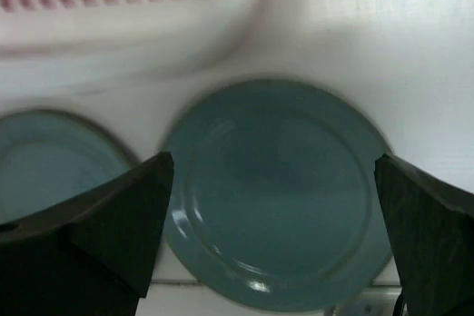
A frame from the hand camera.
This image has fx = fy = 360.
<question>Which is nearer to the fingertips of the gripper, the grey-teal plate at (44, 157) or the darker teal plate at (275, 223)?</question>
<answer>the darker teal plate</answer>
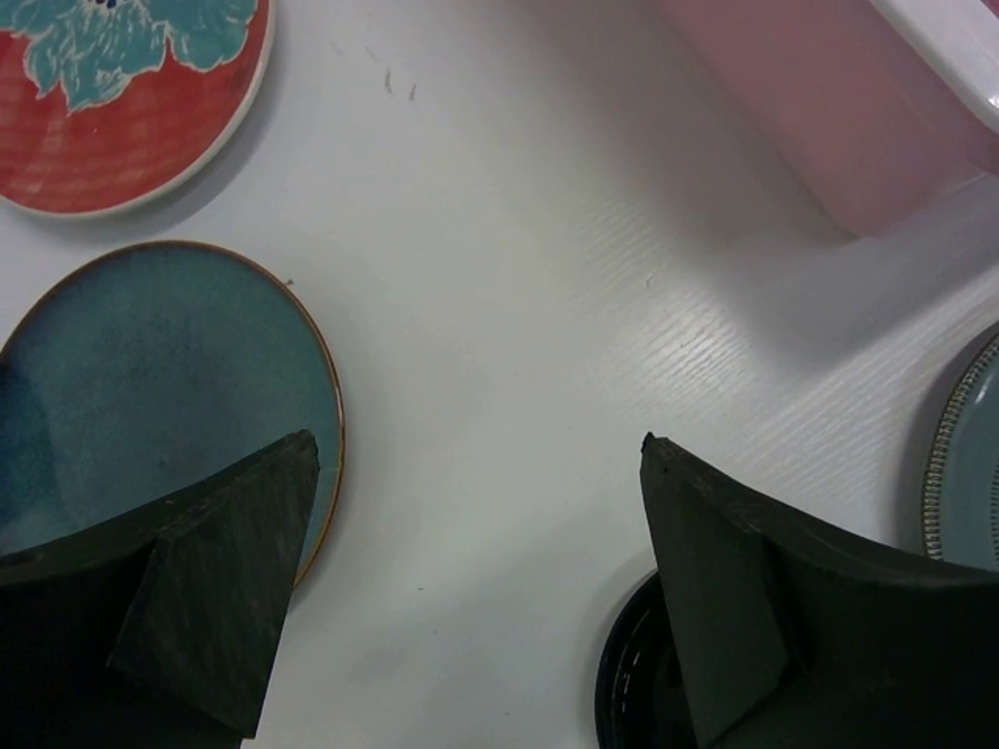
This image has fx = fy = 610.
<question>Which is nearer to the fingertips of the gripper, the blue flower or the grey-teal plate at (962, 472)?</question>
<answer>the grey-teal plate</answer>
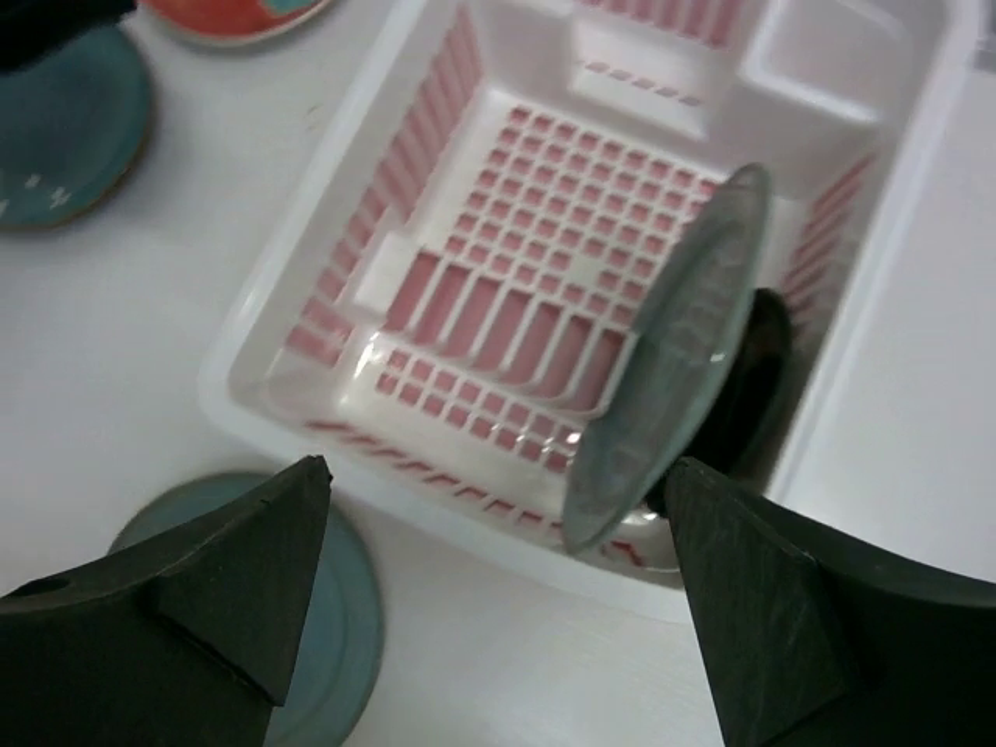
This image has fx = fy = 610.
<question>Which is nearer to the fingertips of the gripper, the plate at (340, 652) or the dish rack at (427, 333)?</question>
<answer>the dish rack</answer>
